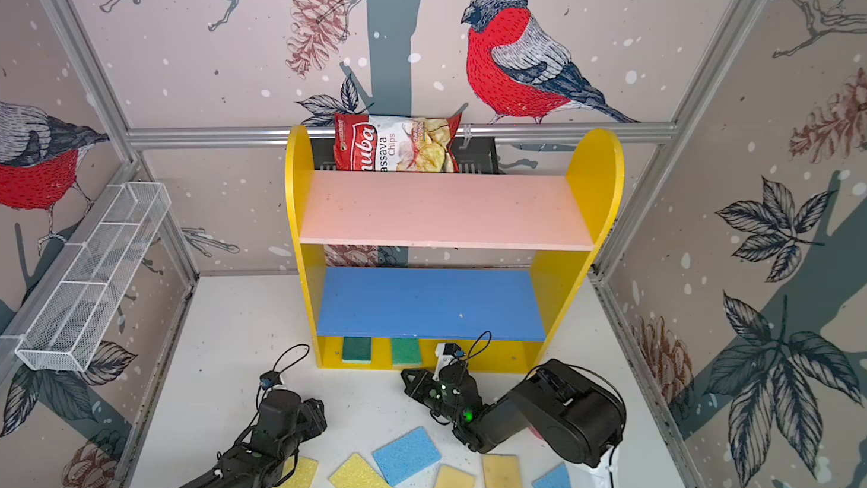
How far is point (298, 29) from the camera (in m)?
0.820
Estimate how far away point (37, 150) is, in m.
0.735
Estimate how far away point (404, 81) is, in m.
0.896
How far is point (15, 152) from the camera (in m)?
0.693
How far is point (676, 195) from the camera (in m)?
1.016
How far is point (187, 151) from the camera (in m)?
0.998
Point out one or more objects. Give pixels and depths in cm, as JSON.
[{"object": "black wire basket", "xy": [471, 154], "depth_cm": 92.8}, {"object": "red cassava chips bag", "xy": [365, 142], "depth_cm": 87.6}]
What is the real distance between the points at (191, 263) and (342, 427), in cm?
66.9
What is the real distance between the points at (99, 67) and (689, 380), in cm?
137.0
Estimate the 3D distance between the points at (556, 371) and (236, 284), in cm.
91.5
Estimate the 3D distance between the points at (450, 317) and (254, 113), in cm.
61.0
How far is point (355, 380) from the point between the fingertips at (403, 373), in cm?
11.4
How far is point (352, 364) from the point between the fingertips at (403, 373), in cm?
12.3
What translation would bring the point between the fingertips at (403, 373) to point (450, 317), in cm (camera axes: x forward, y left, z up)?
-5.2, -10.1, 13.0
